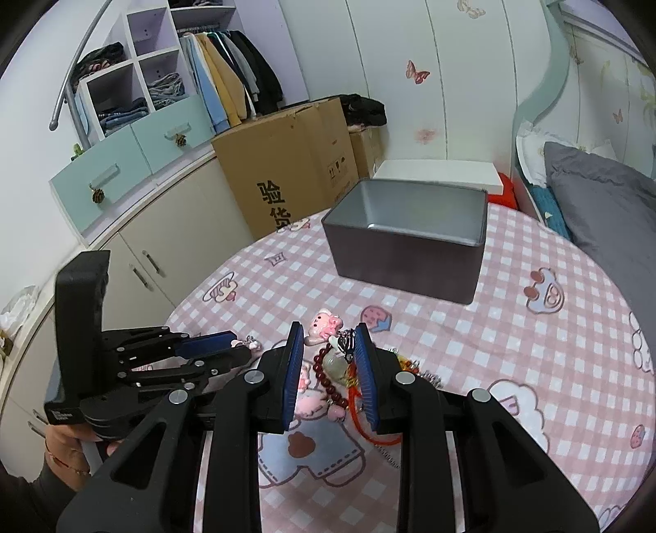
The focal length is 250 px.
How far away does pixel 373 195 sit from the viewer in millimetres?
282

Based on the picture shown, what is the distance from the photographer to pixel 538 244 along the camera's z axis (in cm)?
21.9

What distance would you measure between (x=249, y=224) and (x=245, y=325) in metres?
0.941

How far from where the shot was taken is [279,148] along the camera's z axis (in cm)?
75.7

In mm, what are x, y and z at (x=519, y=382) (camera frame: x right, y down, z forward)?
(142, 86, 133)

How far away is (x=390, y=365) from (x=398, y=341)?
11.4cm

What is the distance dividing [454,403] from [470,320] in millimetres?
145

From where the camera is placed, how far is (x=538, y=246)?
0.712ft

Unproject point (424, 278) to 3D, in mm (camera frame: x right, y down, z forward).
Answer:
(82, 9, 204)

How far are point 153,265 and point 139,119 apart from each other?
57.1 centimetres

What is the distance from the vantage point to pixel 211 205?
0.939 metres

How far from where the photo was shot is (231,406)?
6.2 cm

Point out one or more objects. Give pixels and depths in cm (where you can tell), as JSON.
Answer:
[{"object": "grey pillow", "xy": [603, 201]}, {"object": "open dark metal box", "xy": [405, 238], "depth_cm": 18.7}]

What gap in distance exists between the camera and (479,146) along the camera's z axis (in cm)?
104.8

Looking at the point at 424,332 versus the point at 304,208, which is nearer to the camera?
the point at 424,332

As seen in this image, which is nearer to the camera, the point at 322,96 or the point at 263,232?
the point at 263,232

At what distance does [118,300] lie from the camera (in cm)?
63.4

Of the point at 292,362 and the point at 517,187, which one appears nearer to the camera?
the point at 292,362
